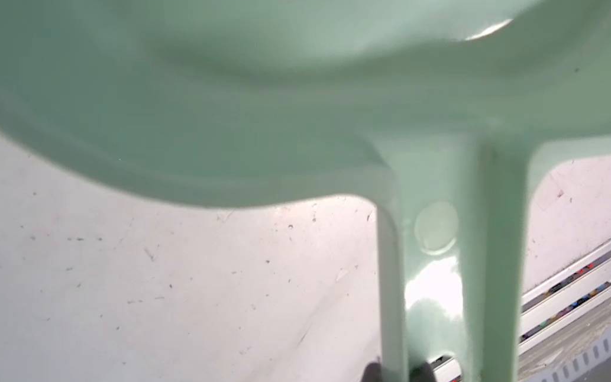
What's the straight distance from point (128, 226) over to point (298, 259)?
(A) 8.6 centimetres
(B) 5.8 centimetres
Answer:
A
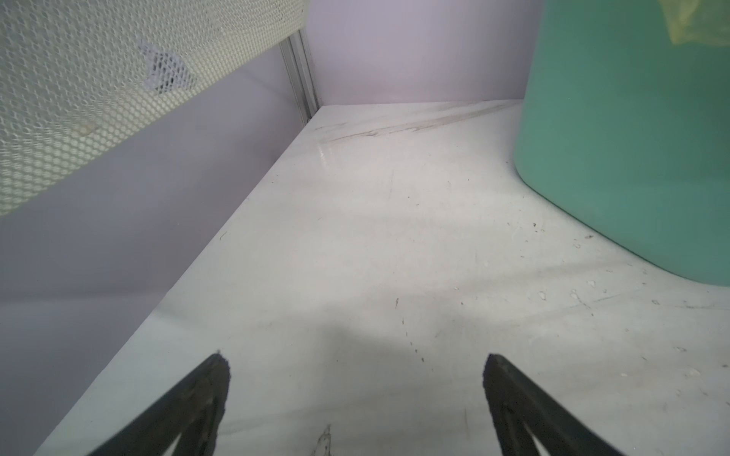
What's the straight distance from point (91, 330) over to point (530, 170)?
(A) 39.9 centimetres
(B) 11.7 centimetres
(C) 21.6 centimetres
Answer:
A
